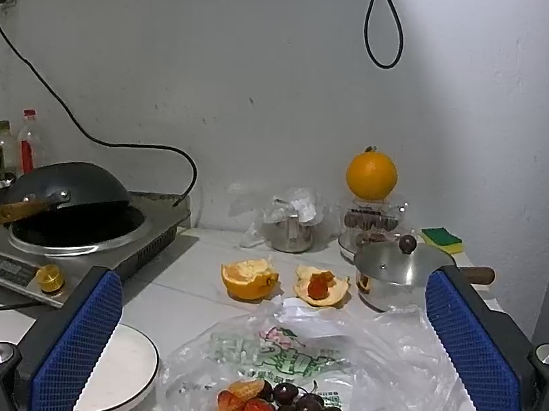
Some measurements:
Turning the photo upside down by spinning it 180 degrees, on which side would the small steel pot near (x=396, y=270) appear, right or left?

left

If this photo were printed on thin paper and viewed through the back against a light, would the whole orange near (x=371, y=174) appear to the right or left of the wok near (x=68, y=204)?

left

Sliding the whole orange near (x=371, y=174) straight sideways out of the frame, which way is the shorter trip, left or right?

right

If the wok near (x=68, y=204) gets towed away from the middle of the image, which side goes first, right or left?

left

Measuring sideways from the small steel pot near (x=396, y=270), which edge of the frame, left or right, could a ruler reach in the shortest distance?

right

